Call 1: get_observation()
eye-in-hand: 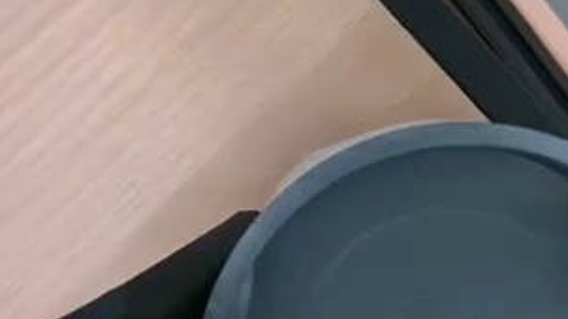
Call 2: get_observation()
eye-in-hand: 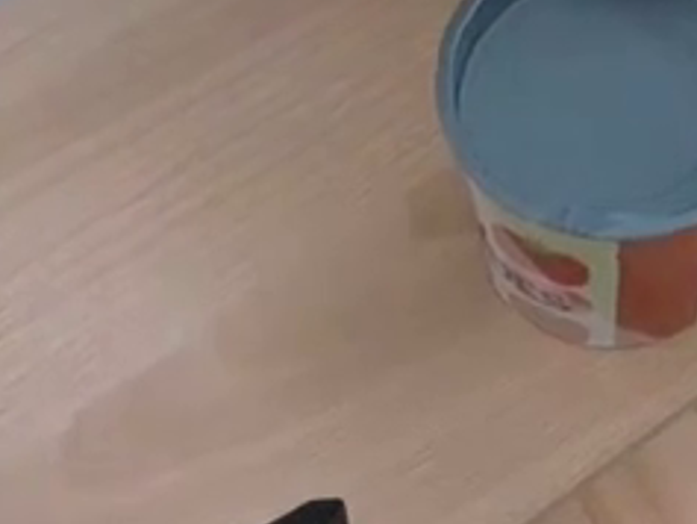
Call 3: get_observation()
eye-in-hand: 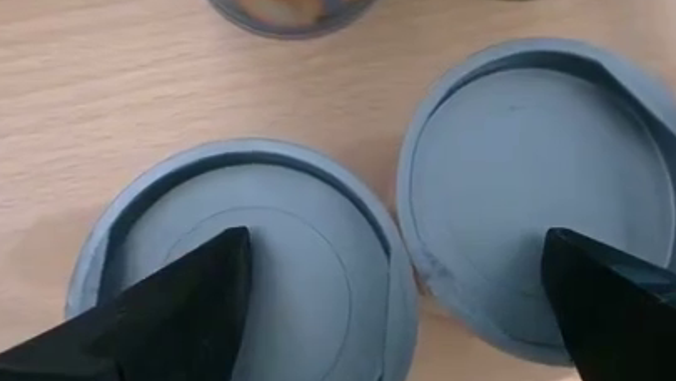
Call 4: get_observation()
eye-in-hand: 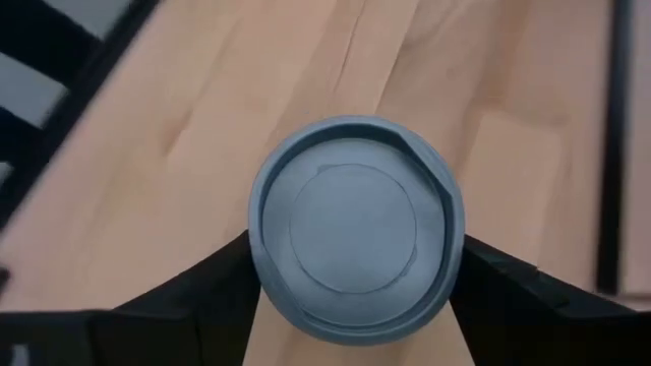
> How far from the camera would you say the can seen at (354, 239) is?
About 9.7 centimeters from the camera.
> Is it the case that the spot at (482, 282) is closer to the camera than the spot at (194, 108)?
Yes
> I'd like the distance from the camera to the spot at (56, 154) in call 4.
Approximately 16.7 centimeters.
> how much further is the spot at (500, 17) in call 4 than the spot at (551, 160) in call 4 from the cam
Just about 2.6 centimeters.
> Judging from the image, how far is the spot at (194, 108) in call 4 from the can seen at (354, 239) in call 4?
Straight line: 12.0 centimeters.
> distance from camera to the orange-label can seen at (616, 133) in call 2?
Approximately 17.7 centimeters.
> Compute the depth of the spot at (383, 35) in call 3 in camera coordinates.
The spot at (383, 35) in call 3 sits about 17.4 centimeters away.
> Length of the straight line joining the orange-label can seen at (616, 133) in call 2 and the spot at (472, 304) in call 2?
Estimated: 6.1 centimeters.
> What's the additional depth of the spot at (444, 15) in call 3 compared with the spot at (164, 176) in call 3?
The spot at (444, 15) in call 3 is farther by 6.6 centimeters.
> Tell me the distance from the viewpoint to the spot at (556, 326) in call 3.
Somewhere near 10.6 centimeters.
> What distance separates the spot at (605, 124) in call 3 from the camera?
Estimated at 11.6 centimeters.
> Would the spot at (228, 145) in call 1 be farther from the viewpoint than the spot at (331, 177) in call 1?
Yes
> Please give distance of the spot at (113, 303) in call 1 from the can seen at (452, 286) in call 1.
approx 4.6 centimeters
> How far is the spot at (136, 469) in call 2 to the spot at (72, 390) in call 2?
They're about 2.6 centimeters apart.
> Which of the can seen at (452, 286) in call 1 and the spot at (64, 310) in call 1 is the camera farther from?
The spot at (64, 310) in call 1 is the more distant one.
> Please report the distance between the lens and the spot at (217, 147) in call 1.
Close to 17.2 centimeters.
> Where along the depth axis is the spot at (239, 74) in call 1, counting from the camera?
That's 17.1 centimeters.
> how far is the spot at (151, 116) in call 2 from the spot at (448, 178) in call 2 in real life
They're about 7.8 centimeters apart.
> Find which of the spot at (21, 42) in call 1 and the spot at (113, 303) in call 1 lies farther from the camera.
It would be the spot at (21, 42) in call 1.
